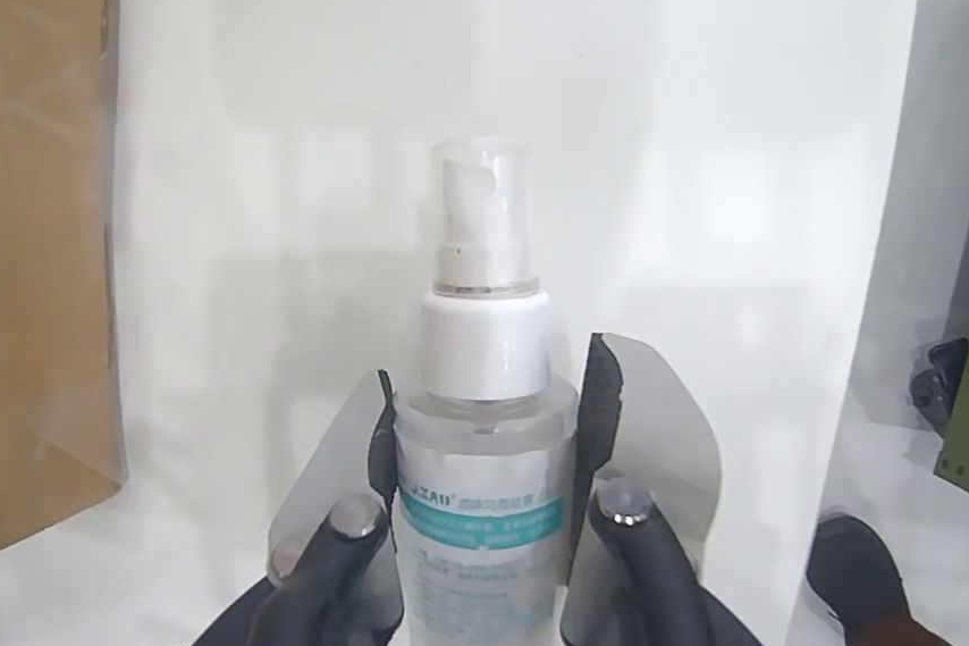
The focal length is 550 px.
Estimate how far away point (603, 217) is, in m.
0.136
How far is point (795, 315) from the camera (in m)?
0.131
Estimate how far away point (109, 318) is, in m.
0.152
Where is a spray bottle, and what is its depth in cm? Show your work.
Pixel: (483, 431)
Opposite edges: (398, 440), (571, 443)
Apparent size = sqrt((571 - 398)**2 + (443 - 440)**2) = 173 px
Actual size ~ 3.4 cm
Distance from the camera = focal length * actual size / apparent size = 550 * 3.4 / 173 = 10.8 cm
